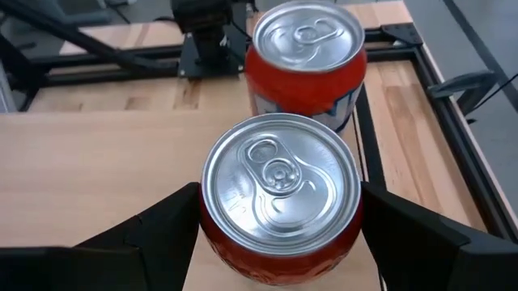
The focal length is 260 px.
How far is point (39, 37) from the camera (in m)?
2.065
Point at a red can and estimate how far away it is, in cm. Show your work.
Location: (281, 207)
Opposite edges: (201, 199), (359, 199)
Apparent span = 359 - 201 = 158 px
Actual span ~ 5.3 cm
Depth = focal length * actual span / apparent span = 260 * 5.3 / 158 = 8.7 cm
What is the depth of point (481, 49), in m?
1.594
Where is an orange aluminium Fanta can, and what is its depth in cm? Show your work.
Location: (306, 55)
Opposite edges: (249, 49), (365, 73)
Apparent span = sqrt((365 - 249)**2 + (73 - 49)**2) = 118 px
Actual span ~ 6.1 cm
Depth = focal length * actual span / apparent span = 260 * 6.1 / 118 = 13.4 cm
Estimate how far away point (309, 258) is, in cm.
8.2
